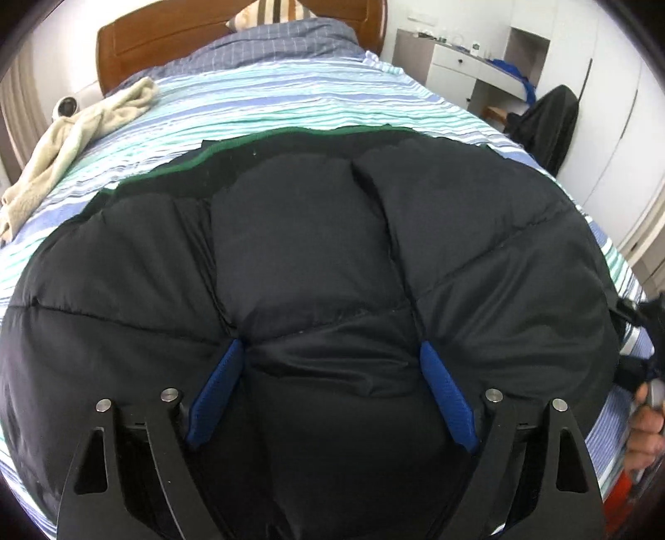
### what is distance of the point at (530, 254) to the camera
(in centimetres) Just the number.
9.5

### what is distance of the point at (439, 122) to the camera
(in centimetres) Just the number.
40.2

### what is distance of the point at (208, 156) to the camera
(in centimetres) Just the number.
14.9

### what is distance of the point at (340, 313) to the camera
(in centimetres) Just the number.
10.3

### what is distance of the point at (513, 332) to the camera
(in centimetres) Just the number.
9.2

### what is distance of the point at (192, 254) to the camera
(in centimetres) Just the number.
11.5

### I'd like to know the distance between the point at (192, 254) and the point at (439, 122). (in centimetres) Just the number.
48.9

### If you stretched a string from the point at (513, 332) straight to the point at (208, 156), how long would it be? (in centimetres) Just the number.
20.5

